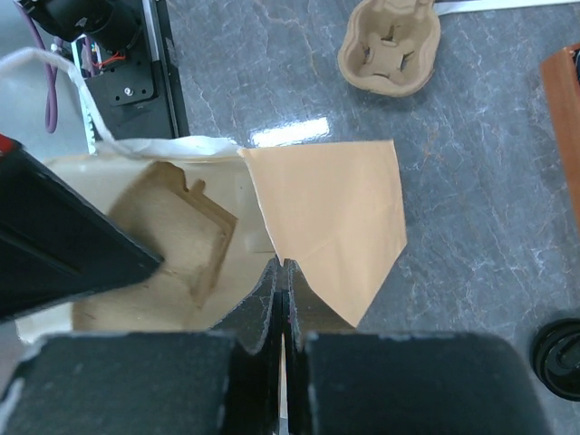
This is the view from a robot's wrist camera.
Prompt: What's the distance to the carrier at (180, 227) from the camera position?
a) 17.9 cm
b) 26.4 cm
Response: a

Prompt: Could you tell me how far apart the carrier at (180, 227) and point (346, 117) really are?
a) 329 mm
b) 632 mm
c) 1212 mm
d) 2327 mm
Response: a

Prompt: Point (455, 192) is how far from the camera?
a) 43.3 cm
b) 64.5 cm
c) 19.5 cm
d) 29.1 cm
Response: a

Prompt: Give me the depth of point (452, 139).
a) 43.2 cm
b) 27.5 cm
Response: a

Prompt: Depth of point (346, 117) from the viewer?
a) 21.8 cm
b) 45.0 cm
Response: b

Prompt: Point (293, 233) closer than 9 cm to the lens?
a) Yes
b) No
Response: b

